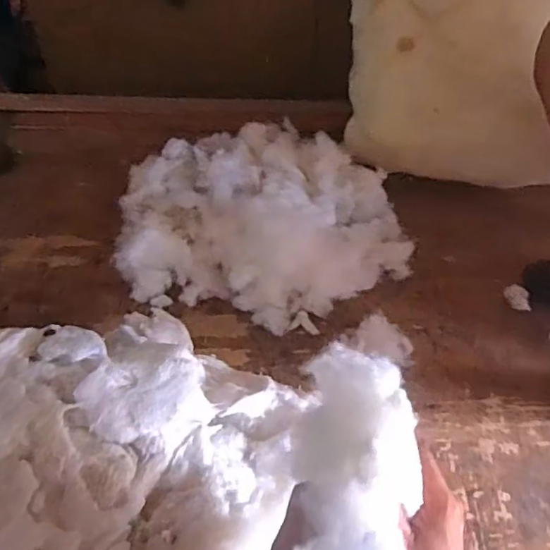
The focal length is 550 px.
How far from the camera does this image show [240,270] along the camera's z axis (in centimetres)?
83.9

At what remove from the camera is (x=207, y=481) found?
1.984ft

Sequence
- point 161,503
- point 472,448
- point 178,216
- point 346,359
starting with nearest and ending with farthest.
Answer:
point 346,359, point 161,503, point 472,448, point 178,216

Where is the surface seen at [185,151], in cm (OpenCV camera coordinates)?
(-16.7, -23.0, 101.6)

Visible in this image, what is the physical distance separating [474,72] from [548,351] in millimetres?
463

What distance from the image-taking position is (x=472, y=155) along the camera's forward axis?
102.4cm

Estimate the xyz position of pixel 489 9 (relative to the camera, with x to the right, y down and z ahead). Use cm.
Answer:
(32.7, -40.6, 83.5)

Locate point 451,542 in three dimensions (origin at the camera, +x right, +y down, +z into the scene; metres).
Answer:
(0.127, 0.192, 0.391)

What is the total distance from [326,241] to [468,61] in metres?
0.383

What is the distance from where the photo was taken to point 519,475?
72.6 centimetres

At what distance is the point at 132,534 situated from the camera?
589mm

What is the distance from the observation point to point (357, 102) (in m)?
1.074

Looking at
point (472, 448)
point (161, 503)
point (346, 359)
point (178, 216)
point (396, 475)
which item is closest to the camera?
point (396, 475)

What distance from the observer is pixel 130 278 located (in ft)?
2.959

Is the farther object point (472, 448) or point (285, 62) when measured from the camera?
point (285, 62)

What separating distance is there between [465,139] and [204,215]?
493mm

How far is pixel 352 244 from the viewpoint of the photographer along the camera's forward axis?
0.859m

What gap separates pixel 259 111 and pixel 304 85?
115 mm

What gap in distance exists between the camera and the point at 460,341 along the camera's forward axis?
871 mm

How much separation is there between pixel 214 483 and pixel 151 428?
9.6 centimetres

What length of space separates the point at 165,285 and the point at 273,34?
609 millimetres

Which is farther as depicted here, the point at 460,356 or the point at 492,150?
the point at 492,150

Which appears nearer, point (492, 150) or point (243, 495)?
point (243, 495)
